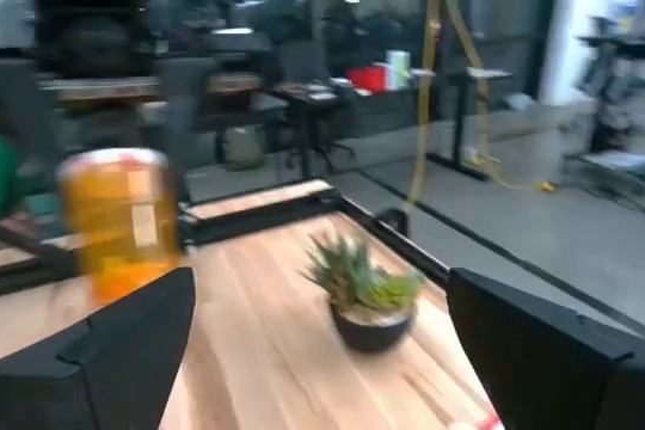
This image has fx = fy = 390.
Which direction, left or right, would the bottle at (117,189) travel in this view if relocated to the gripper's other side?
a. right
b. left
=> a.
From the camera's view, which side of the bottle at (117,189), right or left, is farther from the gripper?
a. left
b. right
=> a.
